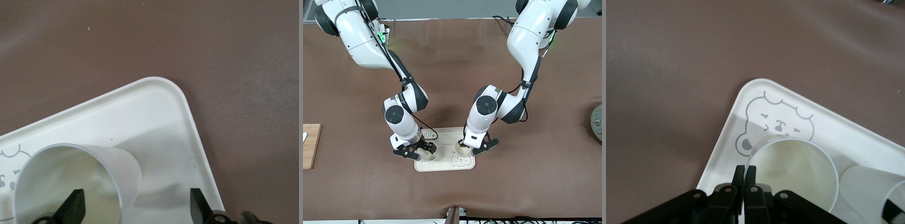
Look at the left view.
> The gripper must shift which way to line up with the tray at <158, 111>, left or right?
Right
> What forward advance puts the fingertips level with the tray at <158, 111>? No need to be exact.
4 centimeters
